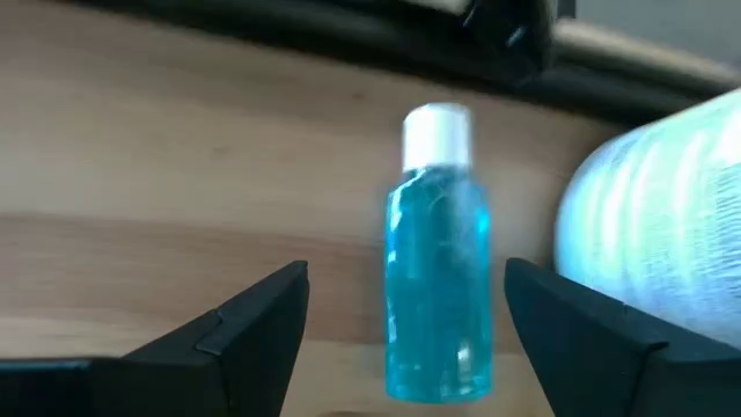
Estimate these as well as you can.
The lateral and vertical move bringing the gripper in line with the blue bottle is 0.6 cm right and 0.3 cm down.
The Euclidean distance from the gripper fingertips to the white cap is 3.9 cm.
The blue bottle is at a depth of 10.6 cm.
